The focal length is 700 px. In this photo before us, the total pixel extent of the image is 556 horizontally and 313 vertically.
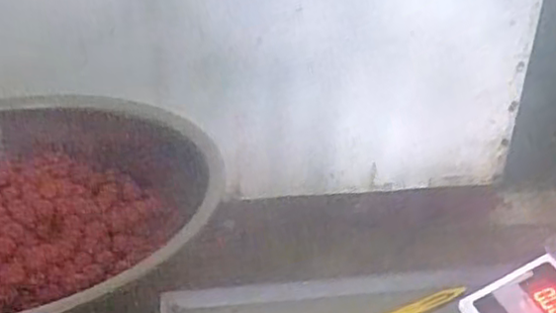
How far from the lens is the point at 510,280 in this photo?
69.3cm

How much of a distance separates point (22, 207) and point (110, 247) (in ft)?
0.503

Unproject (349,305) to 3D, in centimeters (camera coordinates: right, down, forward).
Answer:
(7.6, 15.7, 72.7)

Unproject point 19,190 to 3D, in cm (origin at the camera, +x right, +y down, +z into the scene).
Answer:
(-41.7, 5.6, 114.0)

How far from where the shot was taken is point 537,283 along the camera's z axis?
0.679 meters

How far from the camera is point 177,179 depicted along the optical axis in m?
1.256

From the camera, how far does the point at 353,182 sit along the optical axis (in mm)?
2150

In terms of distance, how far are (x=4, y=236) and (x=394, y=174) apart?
1.354 meters

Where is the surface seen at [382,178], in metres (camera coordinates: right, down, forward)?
(0.320, 0.070, 2.151)

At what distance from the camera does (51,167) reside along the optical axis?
121.8cm

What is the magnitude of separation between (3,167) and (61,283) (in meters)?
0.272

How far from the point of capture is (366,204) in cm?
220.9

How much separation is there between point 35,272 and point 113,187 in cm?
26.2

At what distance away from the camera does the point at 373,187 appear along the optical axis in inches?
85.86

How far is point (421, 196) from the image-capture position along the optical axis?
7.363ft

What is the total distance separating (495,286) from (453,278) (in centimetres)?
7.9

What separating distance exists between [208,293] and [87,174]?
615mm

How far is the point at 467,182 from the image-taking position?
2257 mm
